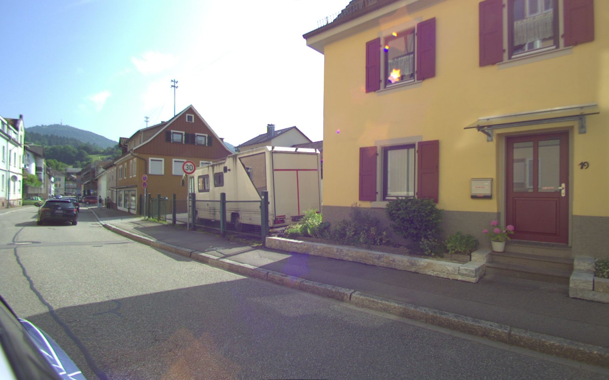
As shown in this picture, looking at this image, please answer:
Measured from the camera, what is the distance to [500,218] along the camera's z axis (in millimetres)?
6230

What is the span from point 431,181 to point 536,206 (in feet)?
6.52

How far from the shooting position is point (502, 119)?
6.20 metres

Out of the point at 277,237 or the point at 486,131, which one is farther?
the point at 277,237

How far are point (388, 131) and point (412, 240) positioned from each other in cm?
261

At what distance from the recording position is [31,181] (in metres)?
58.0

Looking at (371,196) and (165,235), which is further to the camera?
(165,235)

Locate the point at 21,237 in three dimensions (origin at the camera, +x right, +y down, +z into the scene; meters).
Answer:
(-10.39, 1.78, 11.80)

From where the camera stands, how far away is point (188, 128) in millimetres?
28789

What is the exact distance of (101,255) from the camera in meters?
8.64

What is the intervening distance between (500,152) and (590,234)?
1943 millimetres

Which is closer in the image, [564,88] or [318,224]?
[564,88]

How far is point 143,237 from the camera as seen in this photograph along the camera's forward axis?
11978 mm

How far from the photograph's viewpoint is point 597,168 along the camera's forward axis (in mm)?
5299

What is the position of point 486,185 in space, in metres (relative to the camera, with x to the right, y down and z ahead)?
(3.70, -0.06, 6.29)

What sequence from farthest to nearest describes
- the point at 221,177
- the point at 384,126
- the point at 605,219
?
the point at 221,177 → the point at 384,126 → the point at 605,219

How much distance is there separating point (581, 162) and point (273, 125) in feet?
137

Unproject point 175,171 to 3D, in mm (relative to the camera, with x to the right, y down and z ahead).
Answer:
(-11037, -1541, 28110)

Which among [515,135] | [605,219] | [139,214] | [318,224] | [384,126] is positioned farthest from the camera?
[139,214]

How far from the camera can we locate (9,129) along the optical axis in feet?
127

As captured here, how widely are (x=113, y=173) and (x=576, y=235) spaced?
44.1 meters

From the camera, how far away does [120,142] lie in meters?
38.5

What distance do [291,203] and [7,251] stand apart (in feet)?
27.4
